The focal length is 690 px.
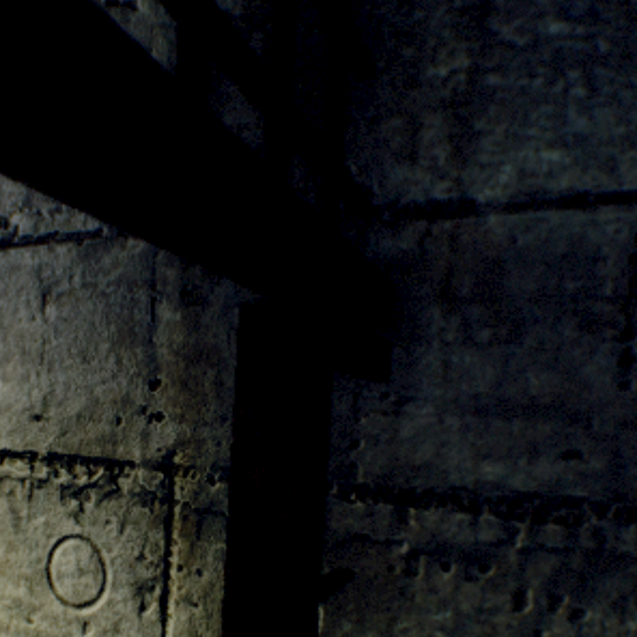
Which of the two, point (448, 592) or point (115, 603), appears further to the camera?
point (115, 603)

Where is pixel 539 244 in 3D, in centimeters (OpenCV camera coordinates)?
(23, -7, 85)

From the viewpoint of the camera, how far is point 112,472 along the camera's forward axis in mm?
976

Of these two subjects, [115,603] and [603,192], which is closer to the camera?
[603,192]

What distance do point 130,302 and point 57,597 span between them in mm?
475

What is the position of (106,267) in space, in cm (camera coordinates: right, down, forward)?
(-32, -7, 101)

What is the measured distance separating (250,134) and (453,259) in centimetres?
31

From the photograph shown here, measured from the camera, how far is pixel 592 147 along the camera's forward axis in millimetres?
833

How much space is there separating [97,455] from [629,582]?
2.30ft

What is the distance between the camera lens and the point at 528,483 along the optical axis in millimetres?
818

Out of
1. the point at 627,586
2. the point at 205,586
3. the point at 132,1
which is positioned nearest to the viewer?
the point at 627,586

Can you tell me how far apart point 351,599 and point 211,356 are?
0.37 metres

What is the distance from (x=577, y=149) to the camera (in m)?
0.84

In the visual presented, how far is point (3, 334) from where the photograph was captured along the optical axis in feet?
3.50

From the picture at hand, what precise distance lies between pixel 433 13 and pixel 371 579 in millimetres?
662

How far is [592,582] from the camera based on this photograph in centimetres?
78

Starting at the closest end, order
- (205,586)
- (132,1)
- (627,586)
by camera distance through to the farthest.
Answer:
(627,586) → (205,586) → (132,1)

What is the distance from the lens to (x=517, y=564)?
81 centimetres

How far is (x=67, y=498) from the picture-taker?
993 millimetres

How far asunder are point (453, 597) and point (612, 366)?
0.31 metres

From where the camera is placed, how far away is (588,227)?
0.83m

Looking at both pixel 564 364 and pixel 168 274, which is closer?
pixel 564 364

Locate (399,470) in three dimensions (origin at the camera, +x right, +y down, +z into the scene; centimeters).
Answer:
(10, 19, 86)
